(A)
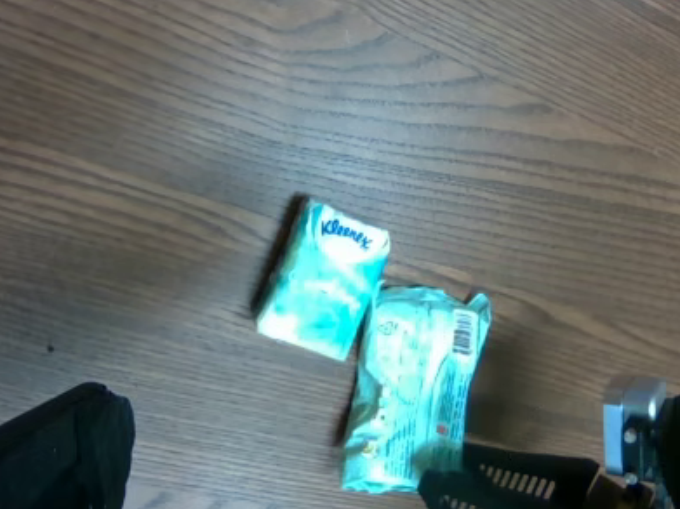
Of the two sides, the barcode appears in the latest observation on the right.
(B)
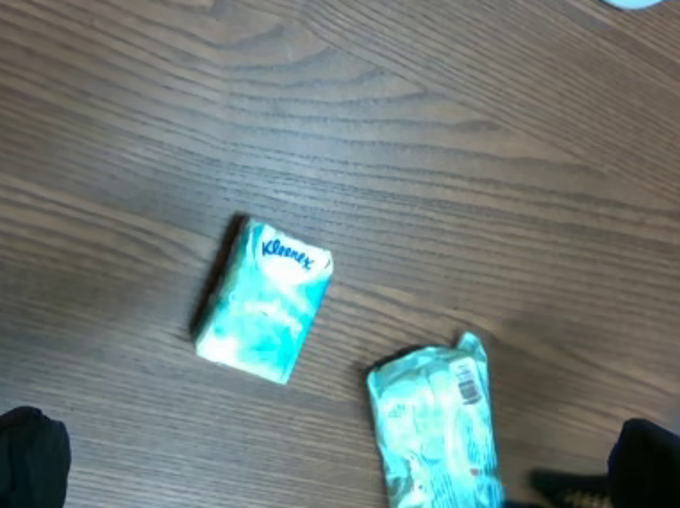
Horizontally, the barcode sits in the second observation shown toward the right.
